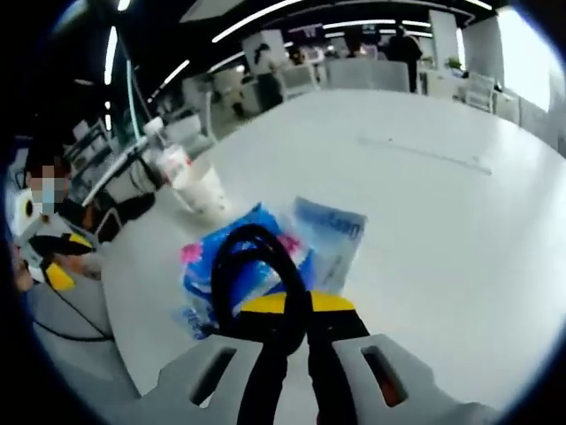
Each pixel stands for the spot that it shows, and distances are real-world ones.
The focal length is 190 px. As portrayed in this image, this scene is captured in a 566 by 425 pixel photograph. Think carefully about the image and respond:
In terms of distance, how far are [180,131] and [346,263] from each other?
1979 mm

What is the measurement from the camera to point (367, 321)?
12.9 centimetres

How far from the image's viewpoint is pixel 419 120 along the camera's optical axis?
1.236 ft

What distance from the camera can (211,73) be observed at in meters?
3.33

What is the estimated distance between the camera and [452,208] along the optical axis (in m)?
0.18

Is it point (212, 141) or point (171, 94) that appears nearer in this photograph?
point (212, 141)

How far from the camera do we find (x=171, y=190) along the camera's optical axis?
40.8cm

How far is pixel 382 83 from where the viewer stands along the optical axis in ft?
2.30

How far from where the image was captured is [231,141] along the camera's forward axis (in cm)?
54.0

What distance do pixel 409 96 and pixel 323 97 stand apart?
39.2 centimetres

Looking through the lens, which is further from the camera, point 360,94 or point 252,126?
point 360,94

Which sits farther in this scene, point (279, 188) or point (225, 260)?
point (279, 188)

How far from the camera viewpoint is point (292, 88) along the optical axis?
216.1 centimetres

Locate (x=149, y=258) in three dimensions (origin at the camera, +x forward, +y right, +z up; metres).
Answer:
(0.249, -0.247, -0.088)

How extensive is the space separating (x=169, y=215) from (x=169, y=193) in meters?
0.11

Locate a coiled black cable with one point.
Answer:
(240, 263)

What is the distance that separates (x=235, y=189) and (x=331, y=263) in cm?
22.2

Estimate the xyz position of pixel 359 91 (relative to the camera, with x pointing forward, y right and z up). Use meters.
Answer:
(0.719, 0.321, 0.545)
